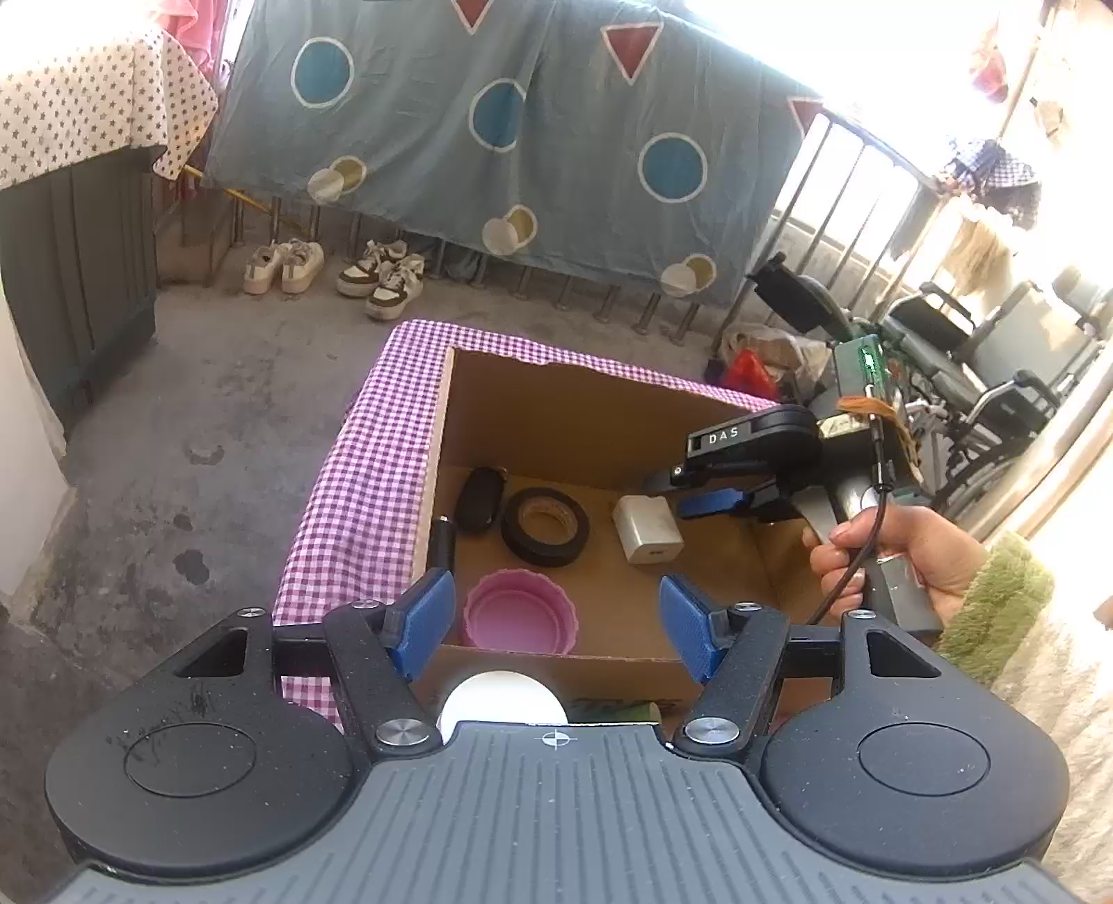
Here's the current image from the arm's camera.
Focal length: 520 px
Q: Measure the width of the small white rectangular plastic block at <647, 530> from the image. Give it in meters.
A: 0.04 metres.
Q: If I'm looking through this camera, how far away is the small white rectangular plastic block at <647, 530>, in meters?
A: 0.38 metres.
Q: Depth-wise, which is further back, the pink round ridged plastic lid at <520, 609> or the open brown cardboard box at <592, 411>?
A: The open brown cardboard box.
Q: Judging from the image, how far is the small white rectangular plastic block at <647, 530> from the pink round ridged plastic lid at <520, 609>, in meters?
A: 0.11 metres.
